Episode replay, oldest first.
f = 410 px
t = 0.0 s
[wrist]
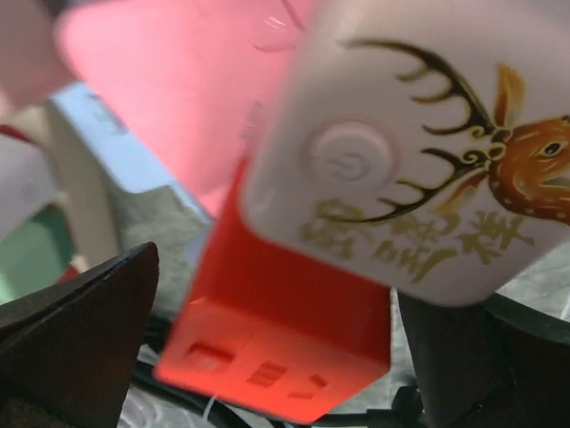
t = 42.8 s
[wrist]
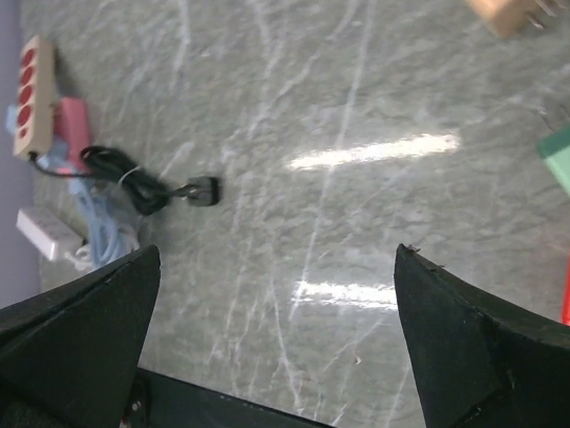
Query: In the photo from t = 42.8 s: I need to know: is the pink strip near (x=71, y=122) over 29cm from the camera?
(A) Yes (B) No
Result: A
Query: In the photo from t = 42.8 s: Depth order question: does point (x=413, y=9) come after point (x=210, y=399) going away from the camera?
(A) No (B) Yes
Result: A
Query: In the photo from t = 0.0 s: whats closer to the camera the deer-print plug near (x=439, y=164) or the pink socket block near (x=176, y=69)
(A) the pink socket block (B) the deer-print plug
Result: B
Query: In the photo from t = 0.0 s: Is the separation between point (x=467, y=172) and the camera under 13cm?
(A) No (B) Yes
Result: B
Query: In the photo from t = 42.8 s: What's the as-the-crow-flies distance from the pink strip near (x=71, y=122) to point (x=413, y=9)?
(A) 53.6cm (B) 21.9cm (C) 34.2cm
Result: A
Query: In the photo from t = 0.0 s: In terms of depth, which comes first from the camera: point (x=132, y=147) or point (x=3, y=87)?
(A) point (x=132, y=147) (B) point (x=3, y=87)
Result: B
